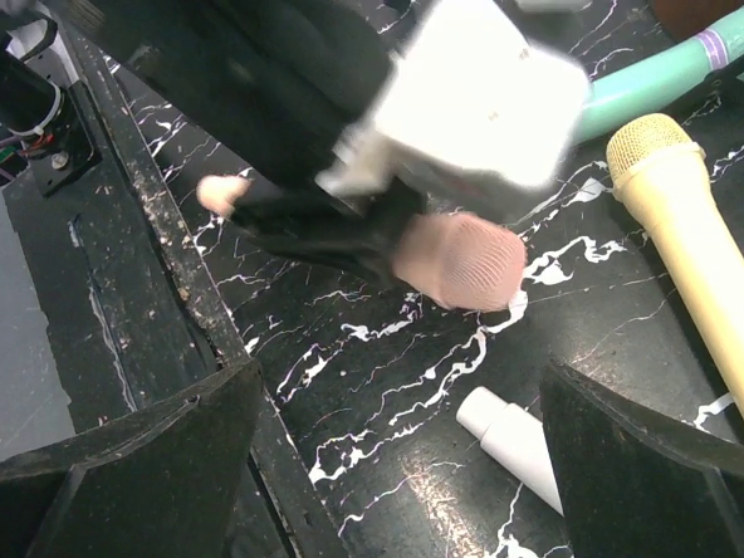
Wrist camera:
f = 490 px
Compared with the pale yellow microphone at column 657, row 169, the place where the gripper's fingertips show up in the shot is lower.
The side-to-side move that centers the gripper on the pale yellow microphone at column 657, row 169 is 5 inches right.
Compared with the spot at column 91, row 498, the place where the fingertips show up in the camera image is higher.
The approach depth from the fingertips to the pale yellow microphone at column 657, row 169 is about 6 inches.
